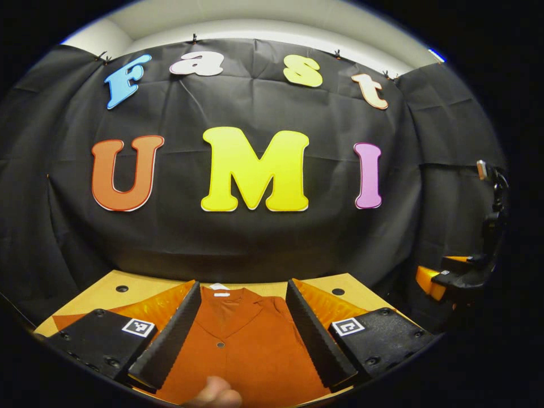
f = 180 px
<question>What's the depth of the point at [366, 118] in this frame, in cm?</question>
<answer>57 cm</answer>
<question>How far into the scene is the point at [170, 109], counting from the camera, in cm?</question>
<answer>46 cm</answer>
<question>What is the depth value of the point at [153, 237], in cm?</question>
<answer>49 cm</answer>
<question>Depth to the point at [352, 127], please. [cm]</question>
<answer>57 cm</answer>
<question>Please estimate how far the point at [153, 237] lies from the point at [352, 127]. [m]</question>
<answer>0.82 m</answer>
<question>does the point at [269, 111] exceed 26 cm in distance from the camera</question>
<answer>Yes</answer>
